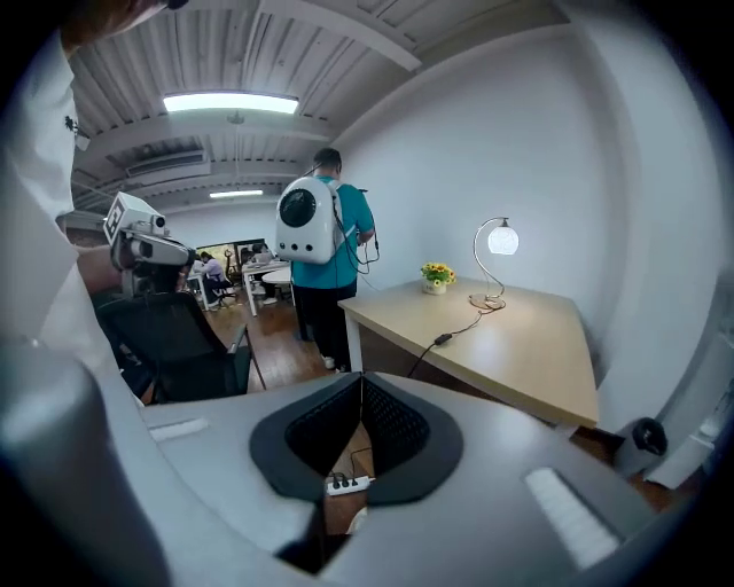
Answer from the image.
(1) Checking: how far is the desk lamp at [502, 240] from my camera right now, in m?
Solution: 0.584
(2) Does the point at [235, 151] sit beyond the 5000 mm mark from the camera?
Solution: no
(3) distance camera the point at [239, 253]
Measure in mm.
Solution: 4094
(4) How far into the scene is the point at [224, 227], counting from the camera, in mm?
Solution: 3675
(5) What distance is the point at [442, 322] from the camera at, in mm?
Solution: 577
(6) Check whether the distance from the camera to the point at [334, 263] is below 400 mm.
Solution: no
